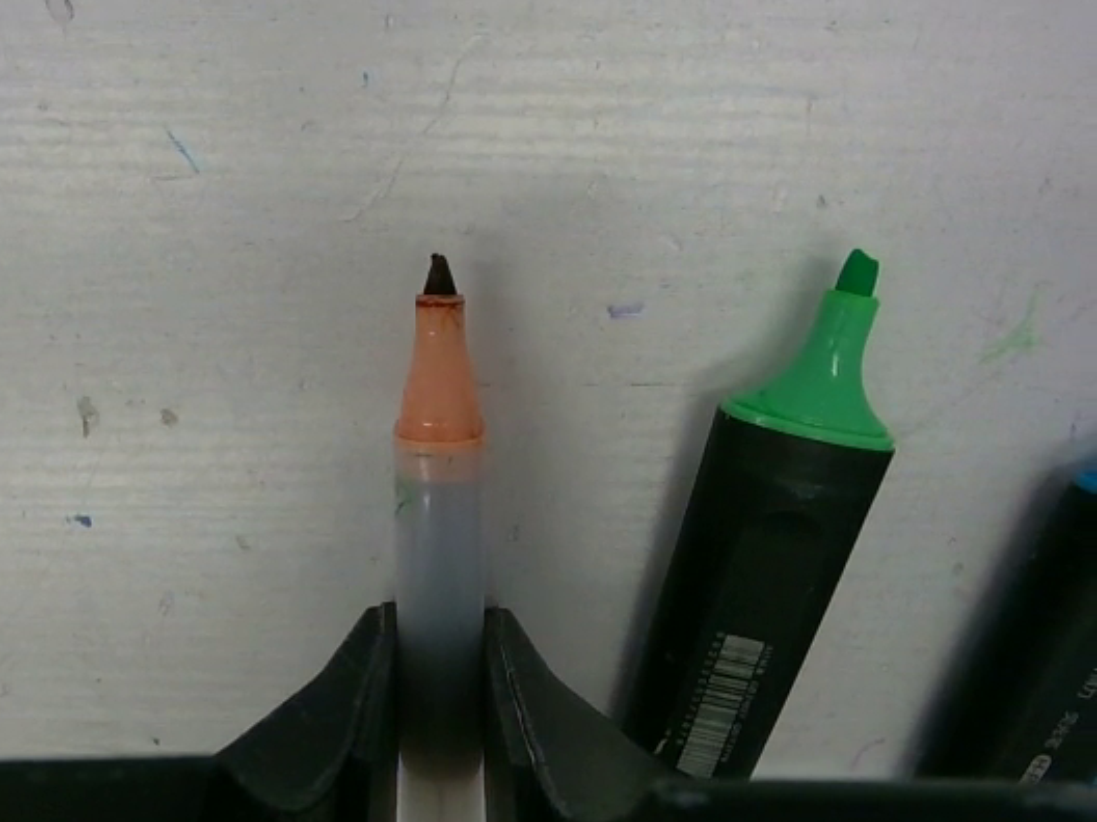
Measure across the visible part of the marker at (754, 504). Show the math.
Real size ≈ 2.6 cm
Edges: (697, 480), (852, 546)
Size in the image = √((852 − 697)² + (546 − 480)²) = 168 px
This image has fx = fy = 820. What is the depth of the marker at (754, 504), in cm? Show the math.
Depth = focal length × real size / size in the image = 820 × 2.6 / 168 = 12.7 cm
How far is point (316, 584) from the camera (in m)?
0.151
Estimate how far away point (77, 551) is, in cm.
15.3
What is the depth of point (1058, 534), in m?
0.130
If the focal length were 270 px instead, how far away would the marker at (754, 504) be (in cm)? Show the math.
Depth = focal length × real size / size in the image = 270 × 2.6 / 168 = 4.2 cm
